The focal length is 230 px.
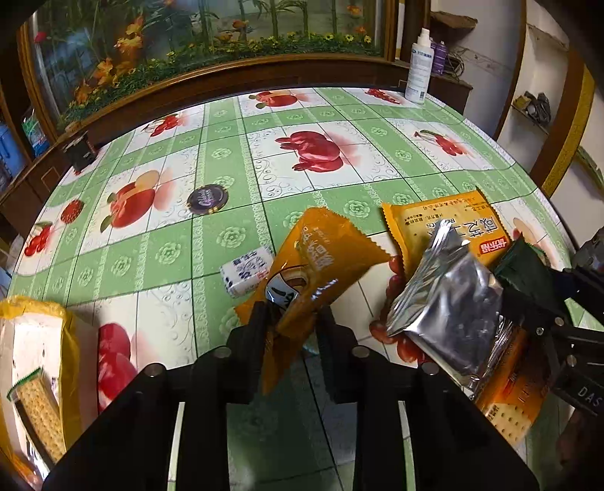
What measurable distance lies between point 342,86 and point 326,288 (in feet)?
1.502

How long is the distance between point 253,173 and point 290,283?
5.69 inches

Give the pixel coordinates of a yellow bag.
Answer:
(38, 332)

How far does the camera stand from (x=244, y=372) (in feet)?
0.233

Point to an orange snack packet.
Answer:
(324,257)

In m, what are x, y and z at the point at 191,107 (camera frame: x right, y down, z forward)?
(-0.179, -0.256, 0.341)

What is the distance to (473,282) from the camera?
0.309 feet

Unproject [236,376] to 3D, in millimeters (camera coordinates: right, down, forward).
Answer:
(-18, 44, 69)

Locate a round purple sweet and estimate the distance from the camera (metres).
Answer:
(208, 199), 0.192 metres

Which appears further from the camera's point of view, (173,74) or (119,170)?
(173,74)

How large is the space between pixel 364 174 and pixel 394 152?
0.069 meters

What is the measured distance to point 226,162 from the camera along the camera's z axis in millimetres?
229

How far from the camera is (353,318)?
0.428 ft

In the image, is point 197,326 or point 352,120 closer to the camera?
point 197,326

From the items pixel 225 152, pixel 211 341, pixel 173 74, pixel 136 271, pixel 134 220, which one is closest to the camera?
pixel 211 341

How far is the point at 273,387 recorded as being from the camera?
0.106m

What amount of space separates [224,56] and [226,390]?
3.784ft

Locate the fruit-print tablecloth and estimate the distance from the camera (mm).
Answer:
(339, 181), 203 mm

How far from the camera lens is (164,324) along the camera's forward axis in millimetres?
131

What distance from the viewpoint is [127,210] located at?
198mm

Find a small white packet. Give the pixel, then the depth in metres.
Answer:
(247, 274), 0.135 metres

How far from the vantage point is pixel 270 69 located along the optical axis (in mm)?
809
